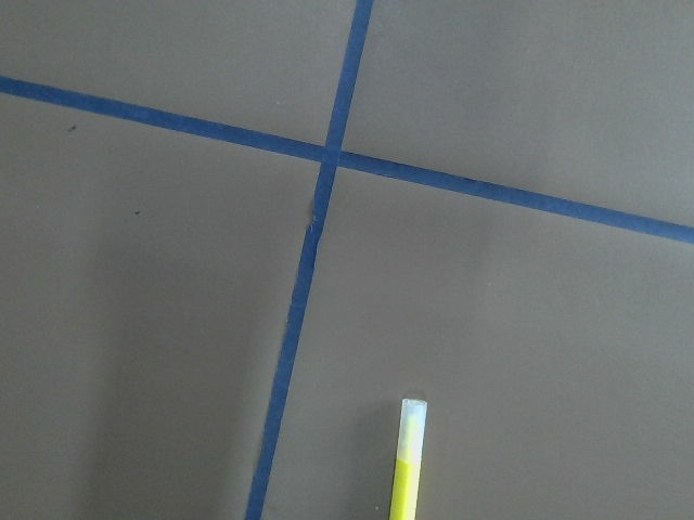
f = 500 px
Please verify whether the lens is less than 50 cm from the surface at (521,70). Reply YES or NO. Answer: YES
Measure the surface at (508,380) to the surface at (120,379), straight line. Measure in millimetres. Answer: 244 mm
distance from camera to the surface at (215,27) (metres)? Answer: 0.311 m
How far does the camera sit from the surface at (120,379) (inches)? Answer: 12.3 in
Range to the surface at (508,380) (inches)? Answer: 12.6 in
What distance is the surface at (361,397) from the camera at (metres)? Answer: 0.317 m
